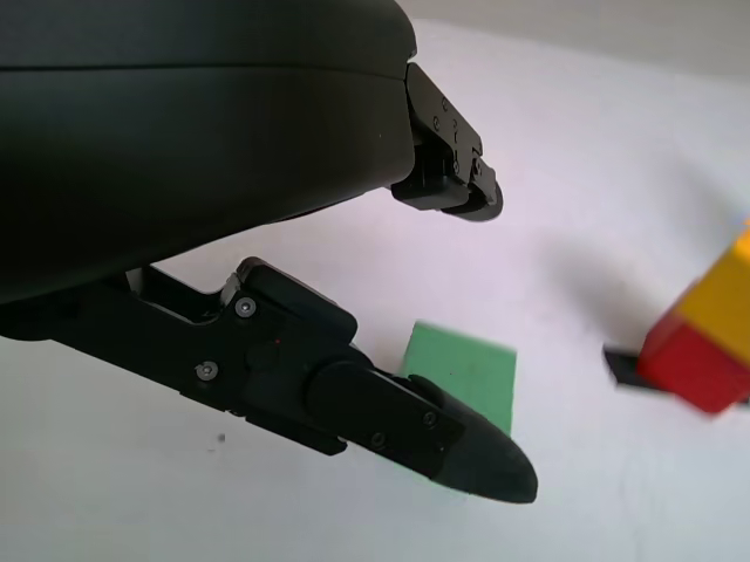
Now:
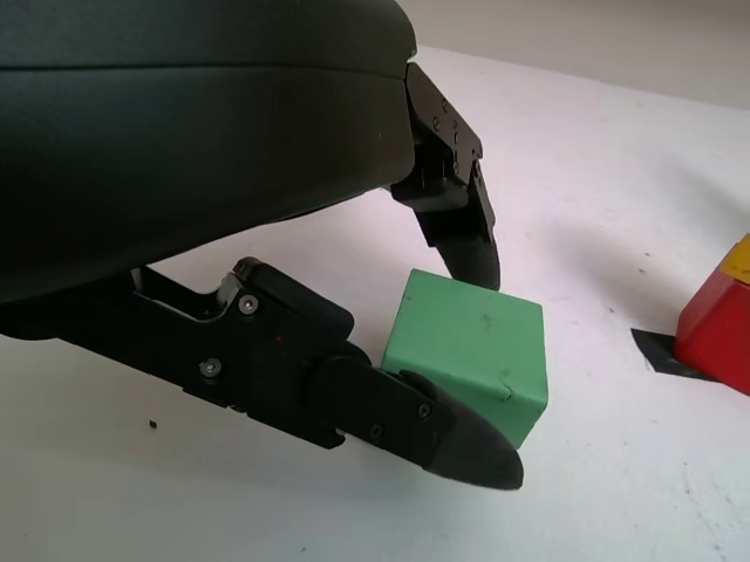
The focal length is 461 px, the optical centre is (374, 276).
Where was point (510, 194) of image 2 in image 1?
[508, 205]
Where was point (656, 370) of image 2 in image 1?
[618, 387]
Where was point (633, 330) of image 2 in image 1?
[604, 347]
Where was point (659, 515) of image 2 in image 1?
[595, 514]
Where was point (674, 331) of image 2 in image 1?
[640, 349]
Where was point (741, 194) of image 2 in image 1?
[738, 197]
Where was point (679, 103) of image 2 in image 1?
[698, 83]
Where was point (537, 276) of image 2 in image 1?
[523, 294]
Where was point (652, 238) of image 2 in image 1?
[638, 250]
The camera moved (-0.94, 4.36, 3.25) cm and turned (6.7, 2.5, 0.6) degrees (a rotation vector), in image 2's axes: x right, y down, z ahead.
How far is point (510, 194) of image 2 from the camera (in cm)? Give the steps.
Same point in image 1: (508, 205)
Lens distortion: small
With the camera's turn undone = (508, 205) rotated by (-6.7, -2.5, -0.6) degrees = (485, 259)
Disparity in y = 259 − 194 = 65 px
Pixels from centre = 259 − 276 = -17 px
Depth = (focal length × move down − pixels from centre × move ahead) ÷ disparity = (461 × 4.36 − (-17) × 3.25) ÷ 65 = (2009.96 − (-55.25)) ÷ 65 = 2065.21 ÷ 65 = 31.8 cm
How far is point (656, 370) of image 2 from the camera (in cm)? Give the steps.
Same point in image 1: (618, 387)
Lens distortion: small
With the camera's turn undone = (618, 387) rotated by (-6.7, -2.5, -0.6) degrees = (602, 440)
Disparity in y = 440 − 370 = 70 px
Pixels from centre = 440 − 276 = 164 px
Depth = (focal length × move down − pixels from centre × move ahead) ÷ disparity = (461 × 4.36 − 164 × 3.25) ÷ 70 = (2009.96 − 533) ÷ 70 = 1476.96 ÷ 70 = 21.1 cm
